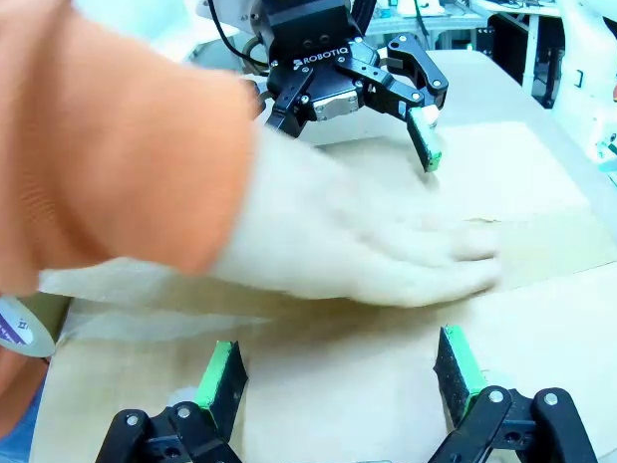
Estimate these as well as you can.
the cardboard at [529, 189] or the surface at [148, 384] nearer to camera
the surface at [148, 384]
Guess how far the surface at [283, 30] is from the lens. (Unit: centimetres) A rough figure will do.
20 centimetres
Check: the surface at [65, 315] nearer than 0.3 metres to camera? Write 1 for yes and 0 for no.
1
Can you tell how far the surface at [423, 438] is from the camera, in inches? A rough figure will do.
4 inches
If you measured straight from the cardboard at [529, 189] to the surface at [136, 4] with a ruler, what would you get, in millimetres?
2423 millimetres
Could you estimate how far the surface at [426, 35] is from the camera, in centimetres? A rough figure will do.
133 centimetres
